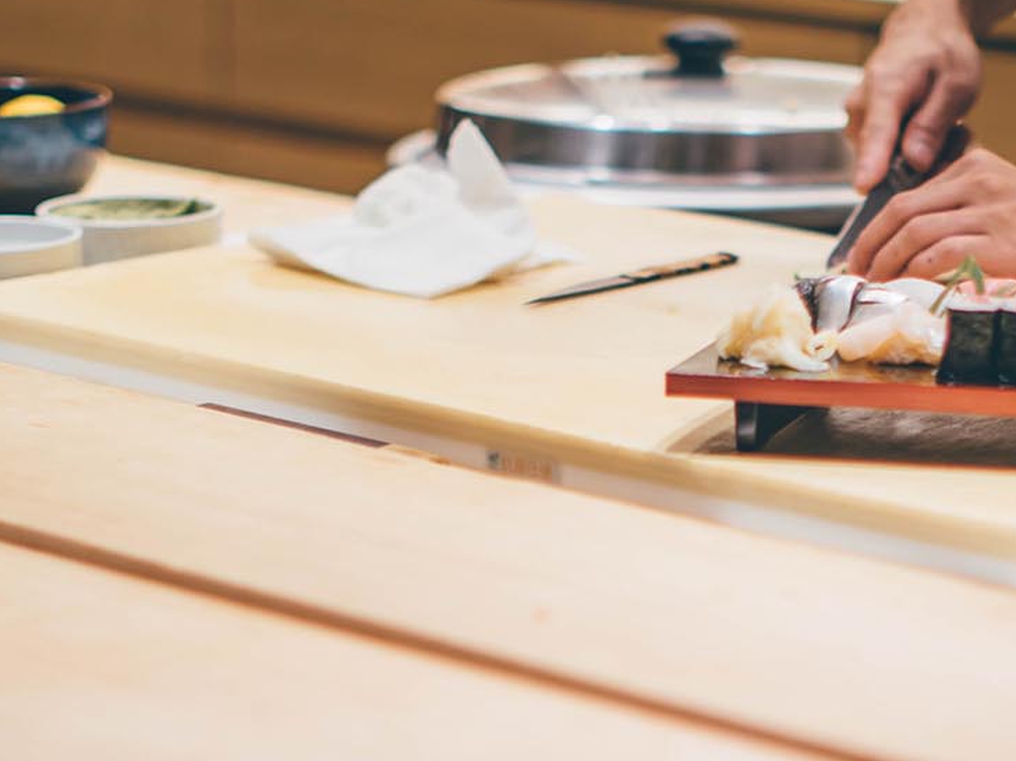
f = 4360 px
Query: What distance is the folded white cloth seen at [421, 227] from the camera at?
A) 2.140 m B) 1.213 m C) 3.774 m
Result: A) 2.140 m
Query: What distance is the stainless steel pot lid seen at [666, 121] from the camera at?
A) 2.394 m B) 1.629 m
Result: A) 2.394 m
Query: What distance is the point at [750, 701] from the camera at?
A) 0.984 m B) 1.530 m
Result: B) 1.530 m
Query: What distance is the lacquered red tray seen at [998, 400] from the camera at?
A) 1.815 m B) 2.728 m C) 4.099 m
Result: A) 1.815 m
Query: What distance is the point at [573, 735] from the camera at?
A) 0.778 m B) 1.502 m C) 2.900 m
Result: B) 1.502 m
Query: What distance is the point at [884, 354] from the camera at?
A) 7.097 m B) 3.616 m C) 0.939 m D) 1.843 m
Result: D) 1.843 m
